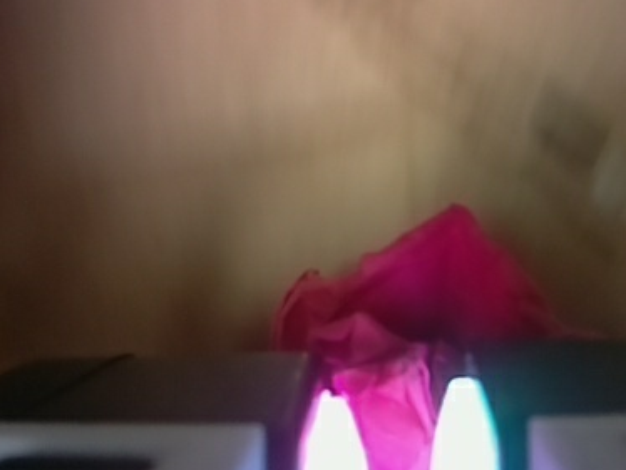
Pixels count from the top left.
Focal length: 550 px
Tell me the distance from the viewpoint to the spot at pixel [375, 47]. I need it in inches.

3.3 in

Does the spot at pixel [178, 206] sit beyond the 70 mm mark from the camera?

yes

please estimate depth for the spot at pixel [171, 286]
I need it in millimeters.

105 mm

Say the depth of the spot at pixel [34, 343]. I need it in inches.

4.6 in

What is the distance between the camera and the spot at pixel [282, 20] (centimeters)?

8.6 cm

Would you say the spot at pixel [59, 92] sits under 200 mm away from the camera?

yes

